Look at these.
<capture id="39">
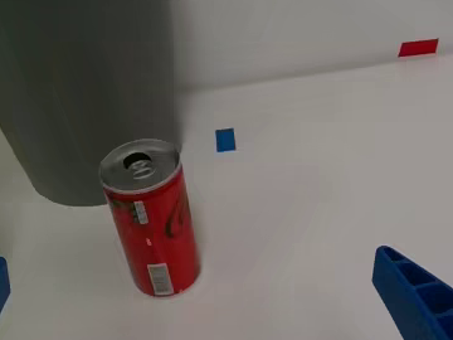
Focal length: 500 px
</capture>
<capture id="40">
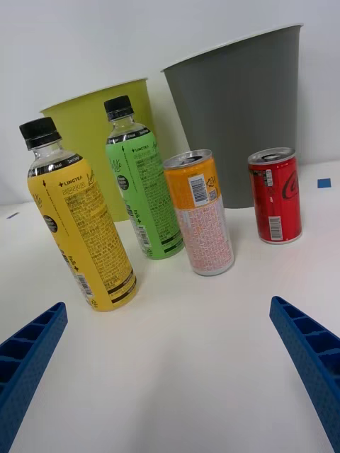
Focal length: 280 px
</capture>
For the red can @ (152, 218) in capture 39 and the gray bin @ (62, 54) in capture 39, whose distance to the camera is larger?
gray bin
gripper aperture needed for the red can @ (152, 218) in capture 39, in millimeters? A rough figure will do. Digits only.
49
